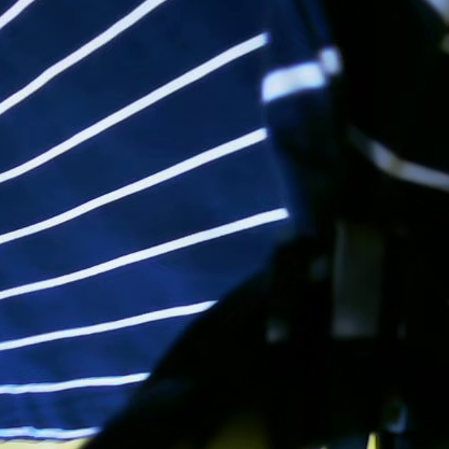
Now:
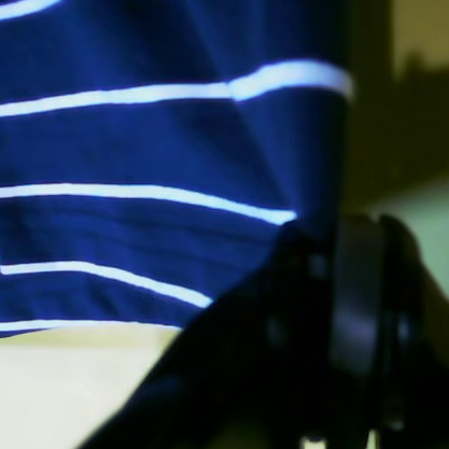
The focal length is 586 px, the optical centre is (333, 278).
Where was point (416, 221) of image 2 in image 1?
out of view
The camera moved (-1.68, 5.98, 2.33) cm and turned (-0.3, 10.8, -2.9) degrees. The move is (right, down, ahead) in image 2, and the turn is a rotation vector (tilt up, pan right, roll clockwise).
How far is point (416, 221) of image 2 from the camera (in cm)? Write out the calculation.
Match in image 1: out of view, so can't triangulate
Depth ≈ 17.3 cm
